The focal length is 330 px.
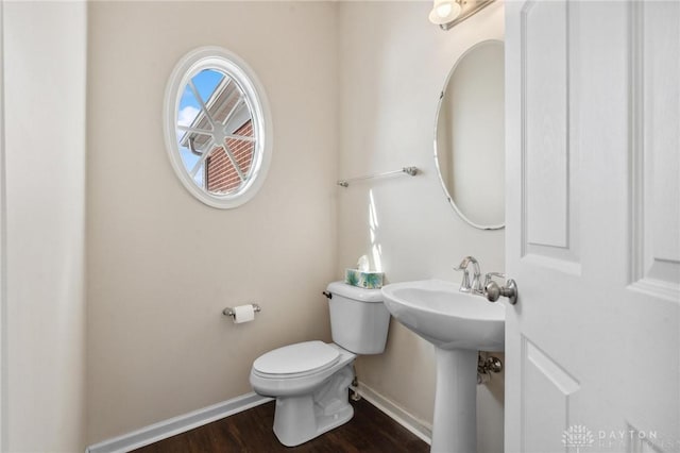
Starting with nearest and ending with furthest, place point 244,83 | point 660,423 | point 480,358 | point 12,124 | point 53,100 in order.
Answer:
point 660,423, point 12,124, point 53,100, point 480,358, point 244,83

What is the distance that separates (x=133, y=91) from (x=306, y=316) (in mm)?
1609

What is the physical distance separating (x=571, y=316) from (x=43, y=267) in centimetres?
104

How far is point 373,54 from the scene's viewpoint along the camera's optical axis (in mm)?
2039

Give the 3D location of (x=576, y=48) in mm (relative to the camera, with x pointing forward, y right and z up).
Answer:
(572, 408, 307)

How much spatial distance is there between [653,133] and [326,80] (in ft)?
7.11

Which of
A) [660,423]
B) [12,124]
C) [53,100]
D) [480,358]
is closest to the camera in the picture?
[660,423]

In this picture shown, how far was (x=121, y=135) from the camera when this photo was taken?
1.63 m

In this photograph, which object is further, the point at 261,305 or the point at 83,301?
the point at 261,305

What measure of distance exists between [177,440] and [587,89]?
7.08 feet

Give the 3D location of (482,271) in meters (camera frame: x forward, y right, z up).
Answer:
(1.42, 0.61, -0.19)

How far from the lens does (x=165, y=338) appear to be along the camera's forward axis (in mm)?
1752

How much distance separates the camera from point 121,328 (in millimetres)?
1643

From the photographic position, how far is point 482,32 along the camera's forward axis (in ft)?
4.64

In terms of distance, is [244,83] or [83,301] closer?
[83,301]

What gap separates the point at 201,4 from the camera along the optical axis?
185 centimetres

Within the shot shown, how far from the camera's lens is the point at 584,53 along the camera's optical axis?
55cm

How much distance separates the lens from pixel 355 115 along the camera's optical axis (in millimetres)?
2195

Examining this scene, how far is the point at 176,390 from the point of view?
1.79 m

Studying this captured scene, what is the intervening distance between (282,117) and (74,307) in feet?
4.89

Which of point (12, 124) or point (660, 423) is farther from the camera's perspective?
point (12, 124)

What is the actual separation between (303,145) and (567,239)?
1838 millimetres

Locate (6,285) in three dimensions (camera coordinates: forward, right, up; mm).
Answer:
(454, -456, -81)
